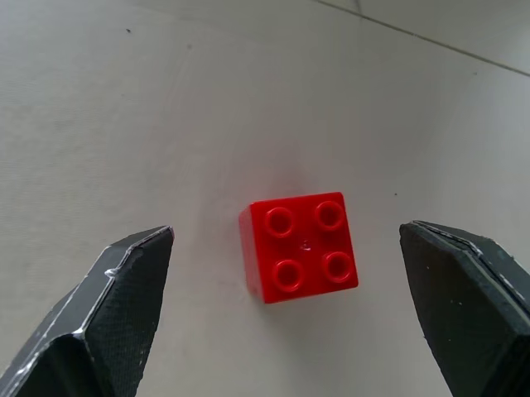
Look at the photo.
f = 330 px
> Planning a pinch grasp: is the red cube narrower than the 3 inches finger gap?
yes
